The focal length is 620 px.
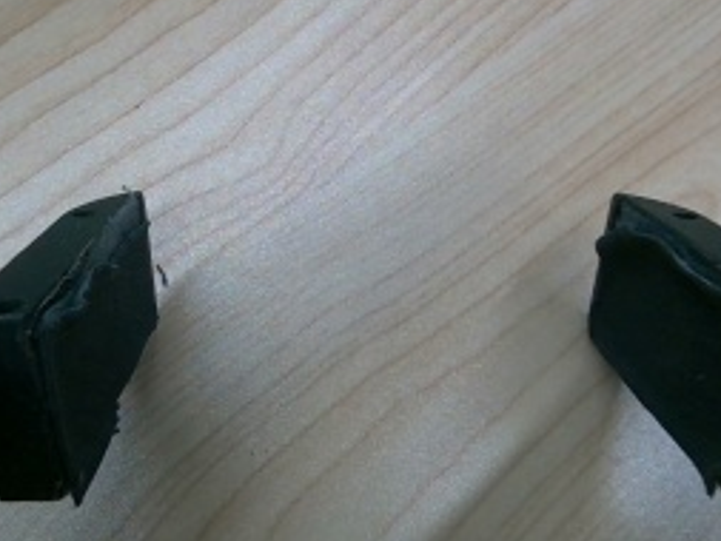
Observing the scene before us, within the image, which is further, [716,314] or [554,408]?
[554,408]

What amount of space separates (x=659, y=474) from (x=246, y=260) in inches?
2.86

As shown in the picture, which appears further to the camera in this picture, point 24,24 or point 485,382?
point 24,24

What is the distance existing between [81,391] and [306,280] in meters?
0.044

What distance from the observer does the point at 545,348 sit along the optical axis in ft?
0.335

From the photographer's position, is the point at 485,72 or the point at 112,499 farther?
the point at 485,72

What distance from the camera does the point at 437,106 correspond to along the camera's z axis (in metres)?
0.120

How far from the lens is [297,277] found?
0.105 metres

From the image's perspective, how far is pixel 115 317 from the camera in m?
0.078

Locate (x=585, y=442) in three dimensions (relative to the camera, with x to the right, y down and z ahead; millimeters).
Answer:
(34, 26, 97)

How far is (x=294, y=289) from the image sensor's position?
10.4 centimetres

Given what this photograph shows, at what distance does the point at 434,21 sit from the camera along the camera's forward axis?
0.424 feet

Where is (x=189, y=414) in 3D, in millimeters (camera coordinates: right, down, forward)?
(-27, 22, 96)

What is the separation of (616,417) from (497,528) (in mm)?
26

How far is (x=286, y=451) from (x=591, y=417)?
0.155ft

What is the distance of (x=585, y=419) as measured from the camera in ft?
0.321

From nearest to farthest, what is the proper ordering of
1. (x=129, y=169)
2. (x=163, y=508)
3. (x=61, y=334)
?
1. (x=61, y=334)
2. (x=163, y=508)
3. (x=129, y=169)

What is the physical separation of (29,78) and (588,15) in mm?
116

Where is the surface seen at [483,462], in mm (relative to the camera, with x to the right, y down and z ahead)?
(18, 29, 95)

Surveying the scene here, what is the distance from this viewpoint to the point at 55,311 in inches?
2.52

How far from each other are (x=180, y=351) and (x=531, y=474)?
5.7cm

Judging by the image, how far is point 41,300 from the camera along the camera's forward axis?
2.48 inches

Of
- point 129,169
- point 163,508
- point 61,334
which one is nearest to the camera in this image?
point 61,334
